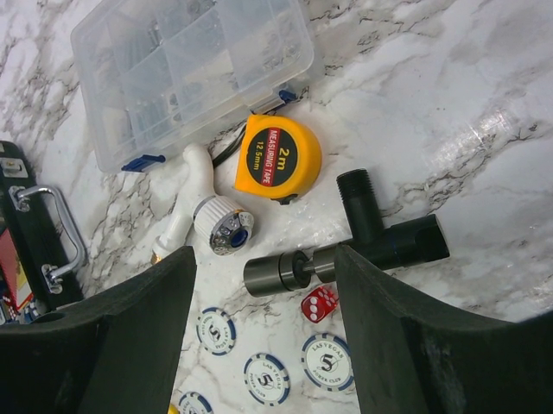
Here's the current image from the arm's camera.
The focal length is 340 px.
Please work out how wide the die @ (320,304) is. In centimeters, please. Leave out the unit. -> 2.5
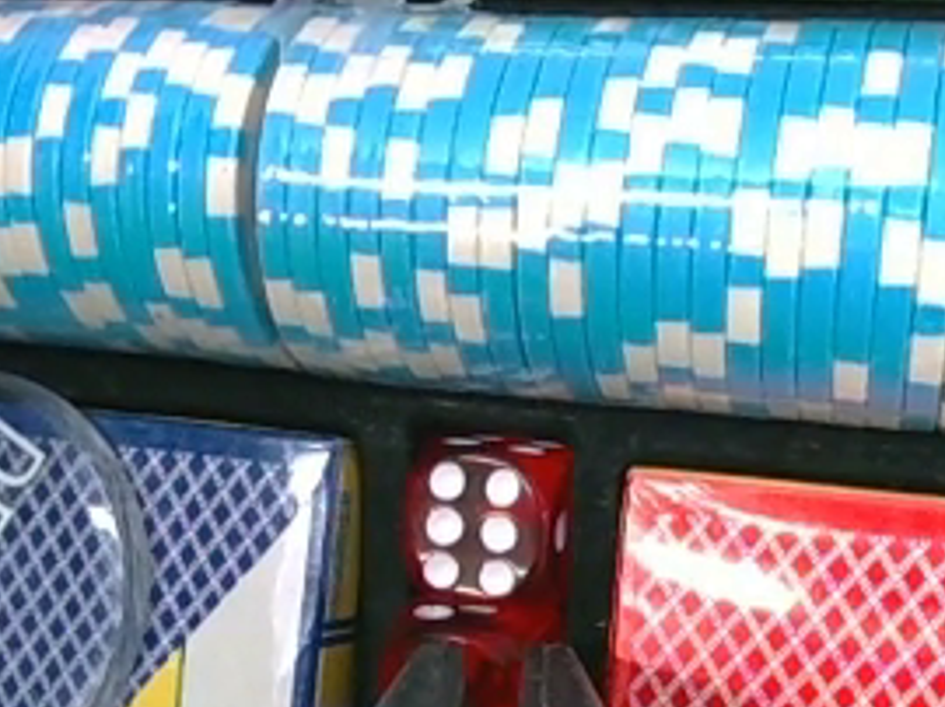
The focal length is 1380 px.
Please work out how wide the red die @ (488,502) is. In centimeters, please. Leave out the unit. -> 1.8
